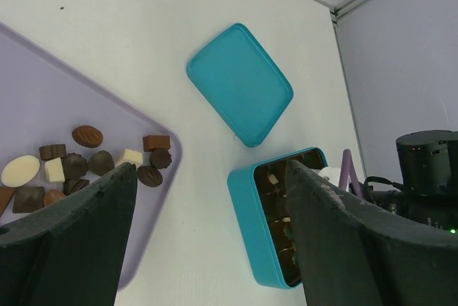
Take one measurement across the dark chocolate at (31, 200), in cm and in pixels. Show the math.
Real size ≈ 2.7 cm
Endpoints: (14, 200), (42, 200)
Size in the image = 42 - 14 = 28 px
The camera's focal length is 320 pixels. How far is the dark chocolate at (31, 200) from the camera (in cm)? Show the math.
Distance = focal length × real size / size in the image = 320 × 2.7 / 28 = 30.9 cm
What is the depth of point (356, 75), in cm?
86.6
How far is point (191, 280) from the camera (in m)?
0.427
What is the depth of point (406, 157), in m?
0.329
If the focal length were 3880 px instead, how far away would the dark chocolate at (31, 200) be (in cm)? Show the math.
Distance = focal length × real size / size in the image = 3880 × 2.7 / 28 = 374.1 cm
